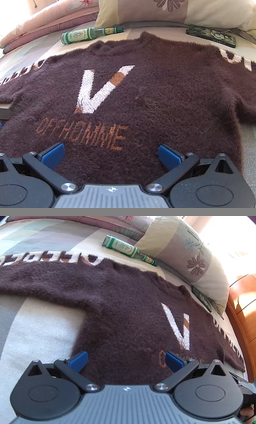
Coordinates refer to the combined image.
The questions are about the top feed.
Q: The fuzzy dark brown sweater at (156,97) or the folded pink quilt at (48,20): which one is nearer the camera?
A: the fuzzy dark brown sweater
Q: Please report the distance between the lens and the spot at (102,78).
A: ~26.3 cm
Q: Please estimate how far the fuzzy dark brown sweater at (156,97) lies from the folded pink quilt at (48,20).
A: ~89.2 cm
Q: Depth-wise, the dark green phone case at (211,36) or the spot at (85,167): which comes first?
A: the spot at (85,167)
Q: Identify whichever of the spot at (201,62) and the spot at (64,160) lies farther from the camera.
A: the spot at (201,62)
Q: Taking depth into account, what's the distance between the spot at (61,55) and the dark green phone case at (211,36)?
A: ~44.1 cm
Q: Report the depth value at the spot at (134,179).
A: ~13.0 cm
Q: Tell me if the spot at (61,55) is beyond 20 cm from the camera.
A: yes
